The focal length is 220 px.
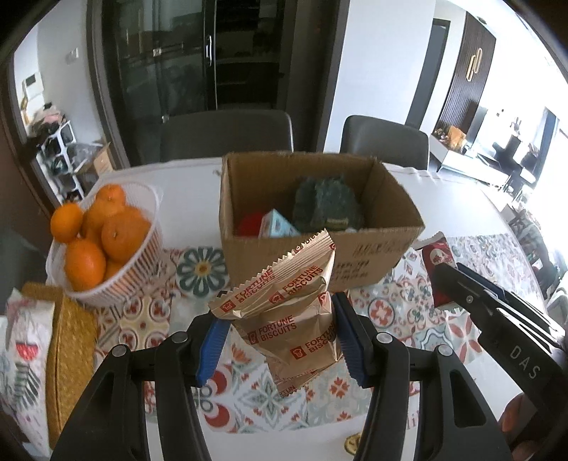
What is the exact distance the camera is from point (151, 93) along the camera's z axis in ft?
3.291

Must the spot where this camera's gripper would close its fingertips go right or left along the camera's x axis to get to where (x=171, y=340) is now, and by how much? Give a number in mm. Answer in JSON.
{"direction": "left", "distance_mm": 43}

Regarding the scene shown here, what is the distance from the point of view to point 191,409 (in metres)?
0.046

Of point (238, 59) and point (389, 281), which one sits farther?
point (238, 59)

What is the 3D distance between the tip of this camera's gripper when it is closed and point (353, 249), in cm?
12.6

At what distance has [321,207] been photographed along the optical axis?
30.1cm

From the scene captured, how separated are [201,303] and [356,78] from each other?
4.702 ft

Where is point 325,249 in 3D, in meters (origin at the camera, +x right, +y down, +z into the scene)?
(0.022, 0.004, 0.109)

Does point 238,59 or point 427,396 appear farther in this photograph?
point 238,59

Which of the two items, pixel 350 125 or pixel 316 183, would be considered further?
pixel 350 125

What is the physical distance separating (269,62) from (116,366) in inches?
128.54

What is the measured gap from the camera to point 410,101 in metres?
1.116

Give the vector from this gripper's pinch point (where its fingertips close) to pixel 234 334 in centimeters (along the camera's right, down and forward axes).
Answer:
(-6.5, 9.4, 14.9)

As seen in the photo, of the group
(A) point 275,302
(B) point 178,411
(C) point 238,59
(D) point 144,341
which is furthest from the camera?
(C) point 238,59

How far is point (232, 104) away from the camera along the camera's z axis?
102.64 inches

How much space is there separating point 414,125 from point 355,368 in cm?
343.2

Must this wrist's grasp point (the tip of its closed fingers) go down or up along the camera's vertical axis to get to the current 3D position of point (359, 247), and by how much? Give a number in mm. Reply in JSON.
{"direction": "up", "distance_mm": 28}

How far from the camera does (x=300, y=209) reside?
31.6 cm

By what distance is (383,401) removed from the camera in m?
0.046

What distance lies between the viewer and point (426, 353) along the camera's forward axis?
65 mm

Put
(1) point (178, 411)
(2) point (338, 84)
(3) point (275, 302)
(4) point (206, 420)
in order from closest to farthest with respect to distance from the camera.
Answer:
(1) point (178, 411) < (3) point (275, 302) < (4) point (206, 420) < (2) point (338, 84)

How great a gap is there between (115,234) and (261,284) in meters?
0.252

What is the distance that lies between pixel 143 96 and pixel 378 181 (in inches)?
61.02

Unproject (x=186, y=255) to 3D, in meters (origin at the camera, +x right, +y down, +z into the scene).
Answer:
(-0.162, 0.024, 0.350)

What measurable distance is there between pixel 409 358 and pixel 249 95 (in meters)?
3.326

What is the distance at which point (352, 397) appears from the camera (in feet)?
0.753

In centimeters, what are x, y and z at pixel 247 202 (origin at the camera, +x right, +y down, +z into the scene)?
(-5.4, -6.1, 34.1)
